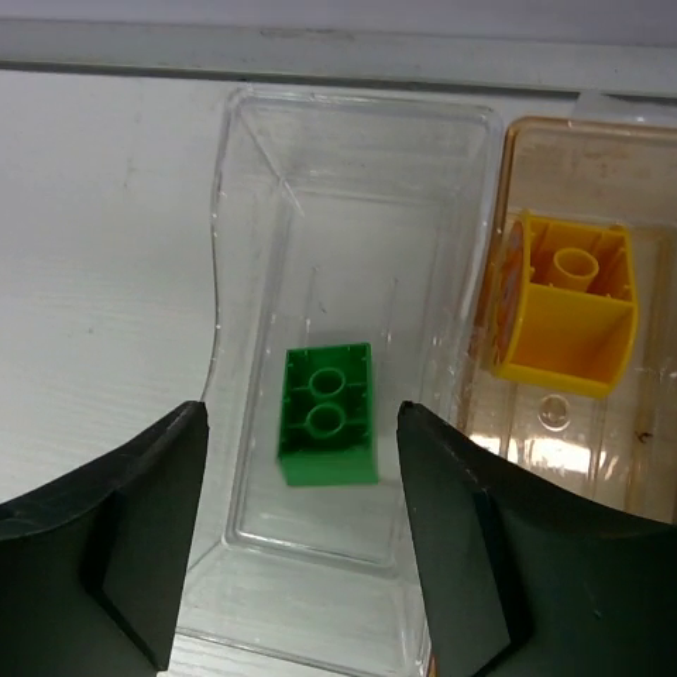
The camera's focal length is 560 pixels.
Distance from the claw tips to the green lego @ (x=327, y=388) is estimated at 44mm.
